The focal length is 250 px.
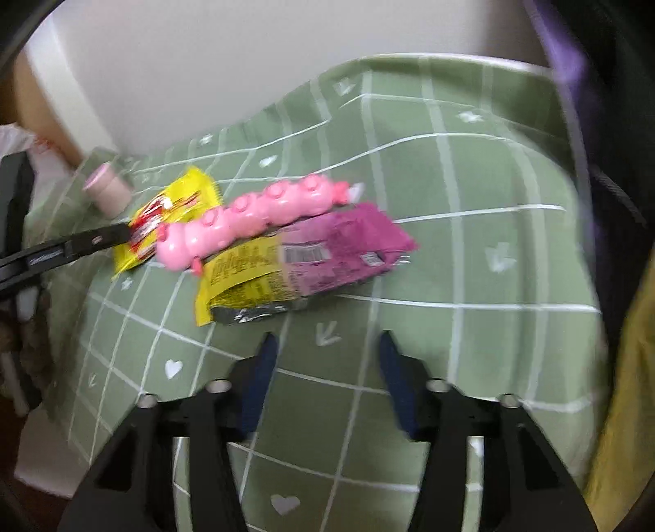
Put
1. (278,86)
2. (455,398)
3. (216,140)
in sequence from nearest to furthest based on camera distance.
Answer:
1. (455,398)
2. (278,86)
3. (216,140)

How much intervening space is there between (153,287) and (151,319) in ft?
0.096

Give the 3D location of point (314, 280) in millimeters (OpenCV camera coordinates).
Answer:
(-7, 3, 128)

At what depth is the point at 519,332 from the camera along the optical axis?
0.096 meters

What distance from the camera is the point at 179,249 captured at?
0.154 meters

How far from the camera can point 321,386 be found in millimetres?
120

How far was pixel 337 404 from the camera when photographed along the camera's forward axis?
114 mm

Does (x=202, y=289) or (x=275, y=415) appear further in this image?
(x=202, y=289)

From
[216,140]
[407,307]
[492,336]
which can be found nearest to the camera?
[492,336]

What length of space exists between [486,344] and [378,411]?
0.064 m

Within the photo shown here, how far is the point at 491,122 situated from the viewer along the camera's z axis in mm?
119

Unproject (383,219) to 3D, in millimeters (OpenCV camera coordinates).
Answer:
(32, -32, 140)

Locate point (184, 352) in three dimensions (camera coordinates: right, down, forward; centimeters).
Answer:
(-9.2, 5.0, 13.9)

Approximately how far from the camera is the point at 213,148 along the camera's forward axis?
248mm

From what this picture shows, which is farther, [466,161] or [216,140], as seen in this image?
[216,140]

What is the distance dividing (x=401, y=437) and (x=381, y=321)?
0.207 ft

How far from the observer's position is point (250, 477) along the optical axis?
97mm

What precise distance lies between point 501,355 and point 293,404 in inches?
4.30

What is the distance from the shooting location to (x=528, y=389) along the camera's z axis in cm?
8.7

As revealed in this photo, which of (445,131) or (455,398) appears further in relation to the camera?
(445,131)

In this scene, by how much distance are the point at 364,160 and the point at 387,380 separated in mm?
134

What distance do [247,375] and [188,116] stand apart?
12.30 inches

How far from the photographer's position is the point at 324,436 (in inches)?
4.20
